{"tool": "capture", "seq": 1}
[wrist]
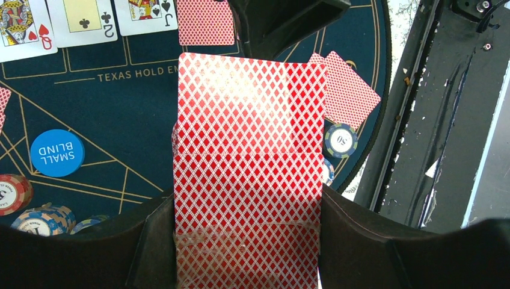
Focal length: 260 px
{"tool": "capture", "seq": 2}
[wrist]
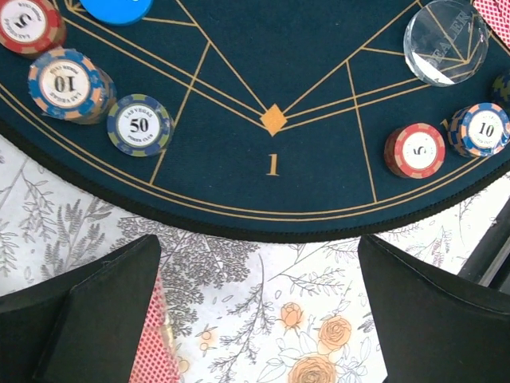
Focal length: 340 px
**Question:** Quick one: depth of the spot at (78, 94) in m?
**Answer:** 0.21

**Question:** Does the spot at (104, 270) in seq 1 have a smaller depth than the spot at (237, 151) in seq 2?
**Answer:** Yep

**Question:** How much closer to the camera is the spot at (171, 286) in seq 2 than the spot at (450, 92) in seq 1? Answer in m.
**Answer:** 0.09

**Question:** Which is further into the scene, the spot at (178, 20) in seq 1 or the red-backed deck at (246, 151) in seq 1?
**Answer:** spot at (178, 20) in seq 1

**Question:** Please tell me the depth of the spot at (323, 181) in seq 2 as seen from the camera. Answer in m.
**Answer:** 0.26

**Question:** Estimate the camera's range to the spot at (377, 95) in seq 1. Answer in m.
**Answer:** 0.33

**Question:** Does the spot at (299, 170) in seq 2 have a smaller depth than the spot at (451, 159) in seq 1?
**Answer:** Yep

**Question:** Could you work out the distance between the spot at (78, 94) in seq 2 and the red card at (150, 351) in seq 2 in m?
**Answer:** 0.18

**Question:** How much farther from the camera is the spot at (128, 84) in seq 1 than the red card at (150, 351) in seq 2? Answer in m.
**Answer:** 0.05

